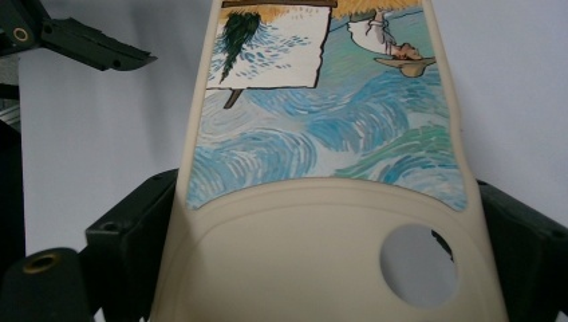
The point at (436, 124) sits 7 cm from the camera.
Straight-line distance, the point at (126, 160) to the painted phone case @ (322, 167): 16 cm.
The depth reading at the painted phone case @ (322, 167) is 7 cm.
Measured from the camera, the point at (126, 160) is 18 cm away.
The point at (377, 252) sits 6 cm from the camera.
